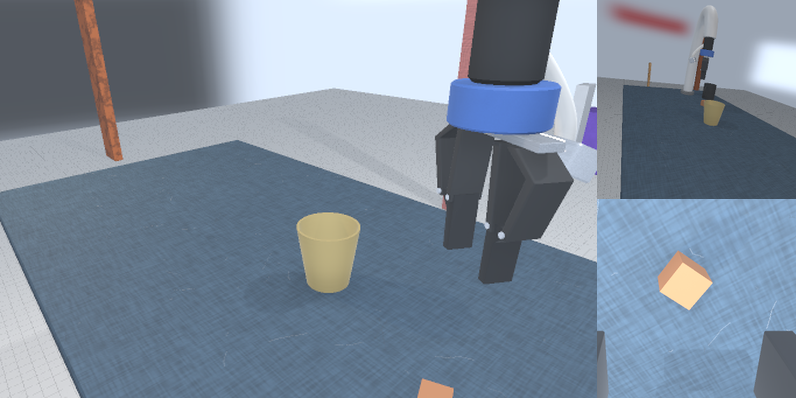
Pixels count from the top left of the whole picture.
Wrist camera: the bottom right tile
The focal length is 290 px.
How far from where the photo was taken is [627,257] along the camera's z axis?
21.0 centimetres

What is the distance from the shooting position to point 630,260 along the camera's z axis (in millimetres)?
212

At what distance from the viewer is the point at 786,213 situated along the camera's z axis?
217mm

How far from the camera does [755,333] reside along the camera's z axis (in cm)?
26.3

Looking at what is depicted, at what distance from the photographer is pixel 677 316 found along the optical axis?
24.2 centimetres

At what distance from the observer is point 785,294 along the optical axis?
9.80 inches
